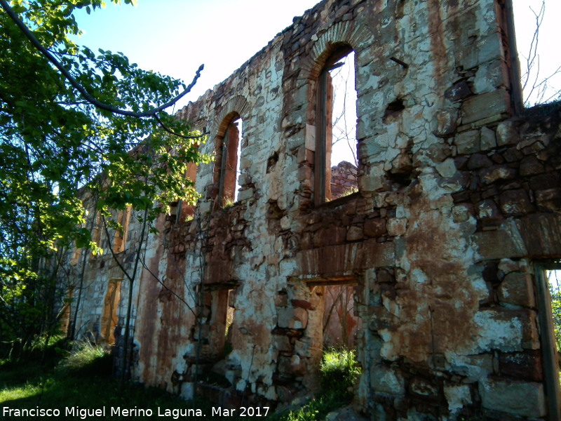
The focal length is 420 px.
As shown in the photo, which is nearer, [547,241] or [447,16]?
[547,241]

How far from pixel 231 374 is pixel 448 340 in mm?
3271

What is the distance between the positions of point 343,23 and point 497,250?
3531 mm

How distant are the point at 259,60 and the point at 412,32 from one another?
3.12 meters

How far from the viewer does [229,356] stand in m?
5.88

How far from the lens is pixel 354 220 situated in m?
4.58

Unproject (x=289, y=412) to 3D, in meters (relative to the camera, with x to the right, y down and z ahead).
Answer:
(0.09, 2.12, 4.40)

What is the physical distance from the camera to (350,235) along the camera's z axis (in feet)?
15.0

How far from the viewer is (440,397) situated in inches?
137

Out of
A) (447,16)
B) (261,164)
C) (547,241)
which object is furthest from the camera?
(261,164)

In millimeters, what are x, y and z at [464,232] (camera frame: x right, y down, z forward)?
(1581, 190, 3598)

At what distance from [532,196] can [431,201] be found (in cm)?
85

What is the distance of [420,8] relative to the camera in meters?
4.45

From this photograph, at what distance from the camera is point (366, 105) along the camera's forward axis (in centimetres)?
480

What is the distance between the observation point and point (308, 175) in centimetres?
543

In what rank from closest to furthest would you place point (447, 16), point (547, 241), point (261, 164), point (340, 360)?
1. point (547, 241)
2. point (447, 16)
3. point (340, 360)
4. point (261, 164)

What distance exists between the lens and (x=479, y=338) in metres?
3.35

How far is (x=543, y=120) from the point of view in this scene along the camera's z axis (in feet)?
11.0

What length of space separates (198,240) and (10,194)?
118 inches

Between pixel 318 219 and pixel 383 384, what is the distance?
1949 mm

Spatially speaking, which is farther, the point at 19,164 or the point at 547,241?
the point at 19,164

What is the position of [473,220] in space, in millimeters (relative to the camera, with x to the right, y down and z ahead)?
(1640, 86, 3557)

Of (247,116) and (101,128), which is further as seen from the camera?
(247,116)
